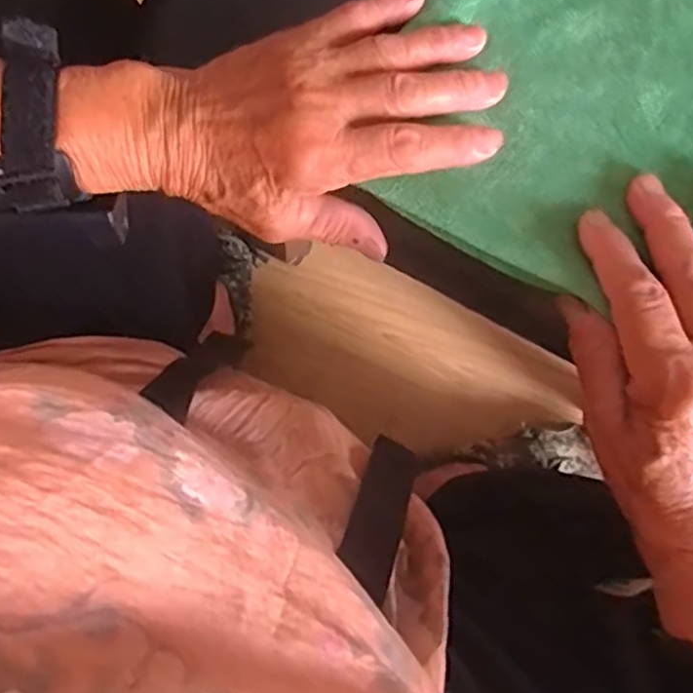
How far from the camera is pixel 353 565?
1.208ft

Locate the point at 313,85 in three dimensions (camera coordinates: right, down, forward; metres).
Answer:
(-0.014, -0.113, 0.287)

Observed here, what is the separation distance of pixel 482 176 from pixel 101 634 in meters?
0.228

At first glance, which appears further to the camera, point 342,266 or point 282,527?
point 342,266

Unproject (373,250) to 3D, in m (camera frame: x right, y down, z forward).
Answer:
(0.013, -0.048, 0.334)

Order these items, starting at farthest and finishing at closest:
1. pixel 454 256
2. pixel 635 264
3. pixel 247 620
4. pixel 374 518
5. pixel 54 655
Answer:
pixel 374 518 → pixel 454 256 → pixel 635 264 → pixel 247 620 → pixel 54 655

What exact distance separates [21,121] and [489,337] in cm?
61.5

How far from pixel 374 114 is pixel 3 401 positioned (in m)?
0.184

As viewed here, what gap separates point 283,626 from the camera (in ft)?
0.845

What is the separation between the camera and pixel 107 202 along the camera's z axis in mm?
342

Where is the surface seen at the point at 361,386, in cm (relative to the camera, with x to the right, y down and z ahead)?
(1.8, 4.3, 83.3)

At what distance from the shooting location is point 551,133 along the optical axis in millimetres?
311

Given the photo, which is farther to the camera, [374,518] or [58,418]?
[374,518]

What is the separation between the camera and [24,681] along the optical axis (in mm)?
198

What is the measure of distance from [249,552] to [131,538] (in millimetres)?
48

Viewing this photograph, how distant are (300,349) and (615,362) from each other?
1.858 feet

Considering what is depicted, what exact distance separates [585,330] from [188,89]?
20.6 cm

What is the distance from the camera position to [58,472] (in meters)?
0.238

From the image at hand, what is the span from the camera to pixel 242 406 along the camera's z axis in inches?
16.04

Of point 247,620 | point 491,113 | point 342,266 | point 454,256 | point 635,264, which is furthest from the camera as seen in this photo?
point 342,266

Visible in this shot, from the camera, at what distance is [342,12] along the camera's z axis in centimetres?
30.3

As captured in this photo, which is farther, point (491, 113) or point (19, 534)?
point (491, 113)

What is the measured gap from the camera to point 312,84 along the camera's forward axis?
0.287m
